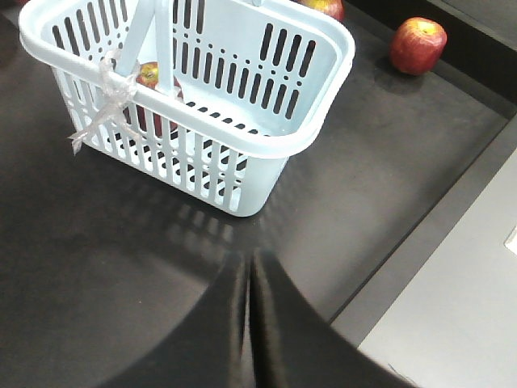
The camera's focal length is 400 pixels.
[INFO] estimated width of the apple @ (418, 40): 7.2 cm
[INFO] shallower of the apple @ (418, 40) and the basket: the basket
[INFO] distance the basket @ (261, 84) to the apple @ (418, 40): 26.2 cm
